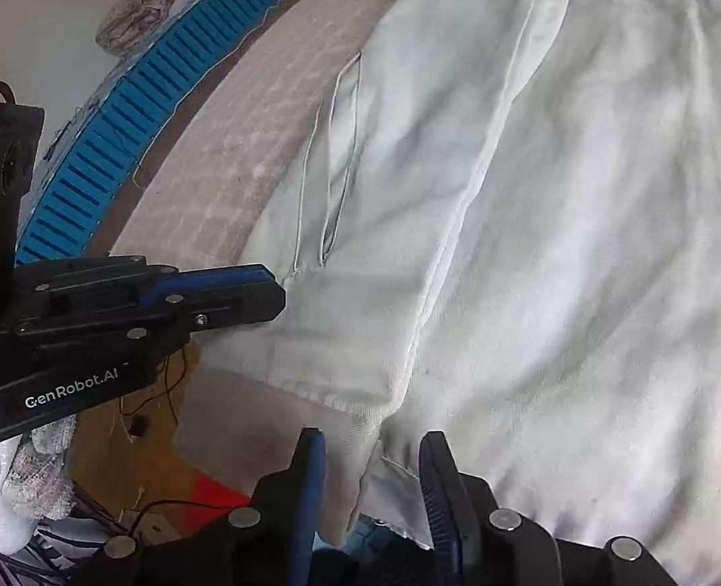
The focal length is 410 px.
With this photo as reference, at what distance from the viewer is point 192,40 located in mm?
1477

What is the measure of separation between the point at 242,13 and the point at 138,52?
20.26 inches

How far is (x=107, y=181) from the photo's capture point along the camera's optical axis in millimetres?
1391

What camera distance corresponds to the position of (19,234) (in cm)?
114.7

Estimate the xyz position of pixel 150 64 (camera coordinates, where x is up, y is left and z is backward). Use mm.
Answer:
(981, 871, -1381)

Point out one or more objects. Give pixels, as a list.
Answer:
- crumpled grey rag (146, 2)

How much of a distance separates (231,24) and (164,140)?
28.03 inches

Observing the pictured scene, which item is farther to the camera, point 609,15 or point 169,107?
point 169,107

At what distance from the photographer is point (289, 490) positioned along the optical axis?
83 mm

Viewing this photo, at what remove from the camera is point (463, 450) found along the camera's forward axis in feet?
0.422

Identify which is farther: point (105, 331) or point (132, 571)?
point (105, 331)

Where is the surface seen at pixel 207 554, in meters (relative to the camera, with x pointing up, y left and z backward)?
(-0.045, 0.027, -0.058)

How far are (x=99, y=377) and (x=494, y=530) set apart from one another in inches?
5.16

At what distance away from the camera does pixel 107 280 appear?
16.9 centimetres

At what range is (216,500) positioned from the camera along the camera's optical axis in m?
0.620

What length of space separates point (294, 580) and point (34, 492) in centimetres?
17.7

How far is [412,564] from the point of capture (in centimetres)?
31.6

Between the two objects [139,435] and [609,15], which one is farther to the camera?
[139,435]
